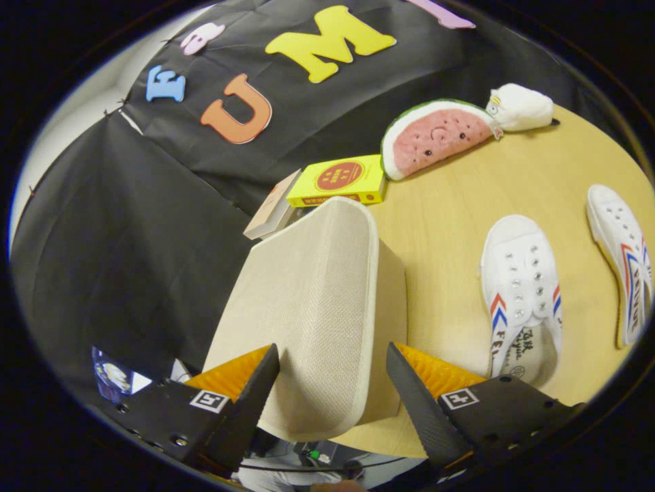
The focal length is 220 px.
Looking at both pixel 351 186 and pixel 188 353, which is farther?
pixel 188 353

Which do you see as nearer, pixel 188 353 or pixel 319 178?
pixel 319 178

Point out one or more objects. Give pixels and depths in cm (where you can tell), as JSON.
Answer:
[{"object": "watermelon plush", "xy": [437, 137], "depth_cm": 36.6}, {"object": "yellow carton", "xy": [339, 182], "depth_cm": 53.6}, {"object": "white plush", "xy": [518, 108]}, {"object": "book", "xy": [273, 212], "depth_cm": 61.2}, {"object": "wooden table", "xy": [440, 225], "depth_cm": 34.0}, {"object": "beige fabric storage box", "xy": [389, 308]}]

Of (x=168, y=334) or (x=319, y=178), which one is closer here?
(x=319, y=178)

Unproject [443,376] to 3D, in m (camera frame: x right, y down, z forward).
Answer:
(0.059, 0.078, 0.082)

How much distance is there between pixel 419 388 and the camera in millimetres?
76

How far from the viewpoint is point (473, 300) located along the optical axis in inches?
8.84

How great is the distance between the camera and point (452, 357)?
195 mm

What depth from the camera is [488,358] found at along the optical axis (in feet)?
0.528

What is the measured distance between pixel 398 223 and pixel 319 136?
1.752 ft

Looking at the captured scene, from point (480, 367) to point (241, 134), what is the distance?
41.77 inches

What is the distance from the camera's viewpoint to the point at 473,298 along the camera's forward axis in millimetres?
226

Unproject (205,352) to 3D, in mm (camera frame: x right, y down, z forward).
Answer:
(-631, 608, 860)

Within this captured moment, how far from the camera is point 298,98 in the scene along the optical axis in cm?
60.2

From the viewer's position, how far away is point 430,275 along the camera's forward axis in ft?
0.971

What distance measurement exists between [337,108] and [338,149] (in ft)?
0.607

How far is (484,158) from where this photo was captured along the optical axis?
34.5 cm

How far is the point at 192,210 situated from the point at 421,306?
105.9 cm
